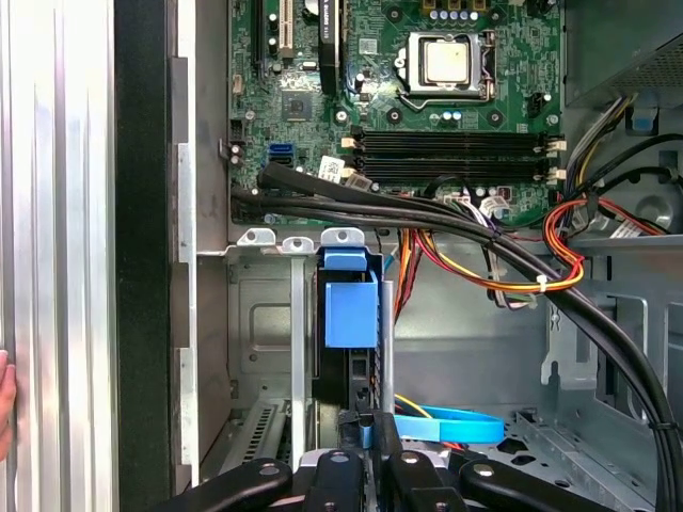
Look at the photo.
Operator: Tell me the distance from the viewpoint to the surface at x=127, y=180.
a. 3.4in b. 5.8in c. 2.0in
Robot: b. 5.8in
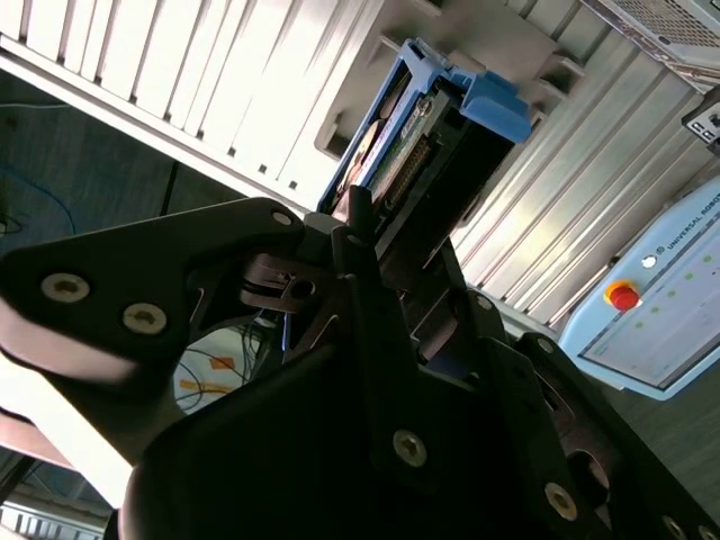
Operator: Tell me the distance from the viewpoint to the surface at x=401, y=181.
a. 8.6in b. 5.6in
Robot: b. 5.6in
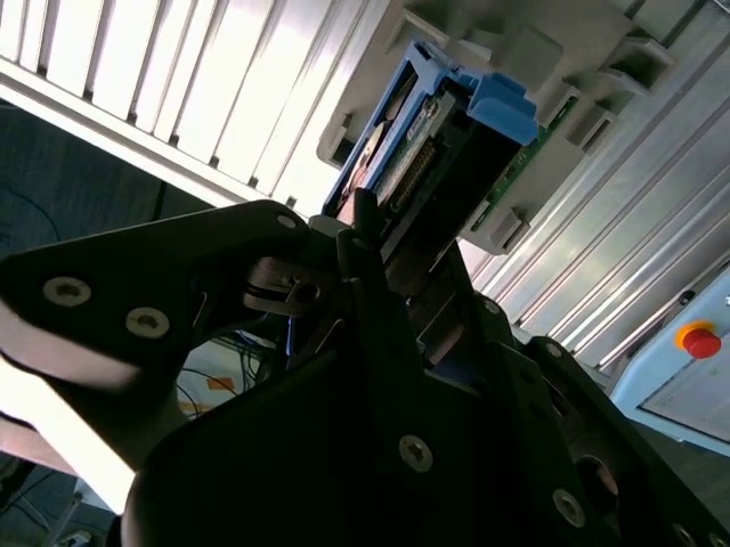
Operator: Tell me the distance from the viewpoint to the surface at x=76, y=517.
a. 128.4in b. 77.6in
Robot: b. 77.6in
